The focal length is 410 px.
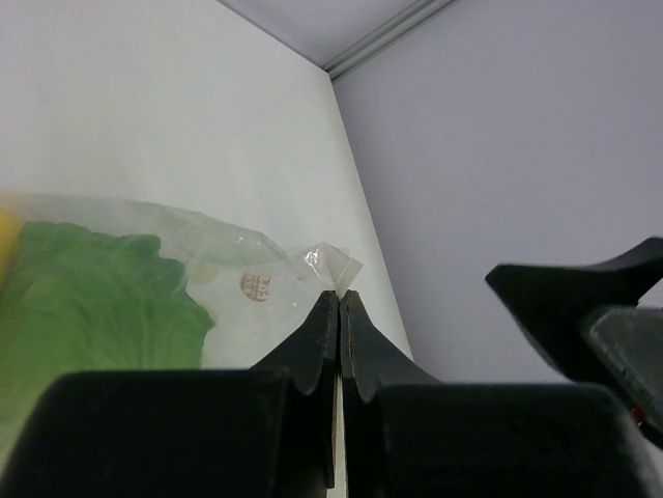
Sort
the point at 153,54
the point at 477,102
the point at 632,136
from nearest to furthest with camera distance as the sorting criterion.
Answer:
1. the point at 153,54
2. the point at 632,136
3. the point at 477,102

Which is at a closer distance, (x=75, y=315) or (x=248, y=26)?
(x=75, y=315)

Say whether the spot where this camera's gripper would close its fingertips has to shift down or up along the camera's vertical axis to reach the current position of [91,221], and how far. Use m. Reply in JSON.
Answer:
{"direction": "up", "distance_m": 0.042}

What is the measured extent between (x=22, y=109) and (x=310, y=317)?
1.066ft

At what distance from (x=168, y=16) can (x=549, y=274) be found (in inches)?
19.48

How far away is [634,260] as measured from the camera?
0.742ft

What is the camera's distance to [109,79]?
1.232 ft

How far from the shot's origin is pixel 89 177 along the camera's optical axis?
0.330 m

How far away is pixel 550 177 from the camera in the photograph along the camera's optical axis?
0.621m

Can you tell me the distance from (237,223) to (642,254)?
0.364 metres

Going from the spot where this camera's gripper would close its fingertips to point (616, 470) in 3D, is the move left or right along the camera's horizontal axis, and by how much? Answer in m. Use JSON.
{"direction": "right", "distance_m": 0.019}

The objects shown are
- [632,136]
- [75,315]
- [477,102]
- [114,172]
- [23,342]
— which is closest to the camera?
[23,342]

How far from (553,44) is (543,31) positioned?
0.028m

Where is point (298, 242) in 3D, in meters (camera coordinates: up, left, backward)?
(0.010, 0.050, -0.535)

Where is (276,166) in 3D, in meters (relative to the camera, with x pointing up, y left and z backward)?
(0.113, 0.083, -0.550)

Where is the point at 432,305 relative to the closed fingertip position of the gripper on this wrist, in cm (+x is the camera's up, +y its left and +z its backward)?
(-8.0, -16.9, -57.1)

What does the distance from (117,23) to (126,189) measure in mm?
187

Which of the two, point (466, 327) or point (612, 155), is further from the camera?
point (466, 327)

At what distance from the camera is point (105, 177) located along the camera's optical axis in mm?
341

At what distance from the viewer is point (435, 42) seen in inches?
28.35

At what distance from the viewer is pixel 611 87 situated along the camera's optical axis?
0.579 meters

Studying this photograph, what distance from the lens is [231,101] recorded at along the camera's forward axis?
51.5 centimetres

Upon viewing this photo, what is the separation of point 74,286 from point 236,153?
26.5 centimetres

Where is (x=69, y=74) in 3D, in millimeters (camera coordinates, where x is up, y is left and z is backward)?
(151, 230, -345)

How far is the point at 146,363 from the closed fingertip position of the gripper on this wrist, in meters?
0.214

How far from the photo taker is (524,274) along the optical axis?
214mm

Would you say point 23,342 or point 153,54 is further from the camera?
point 153,54
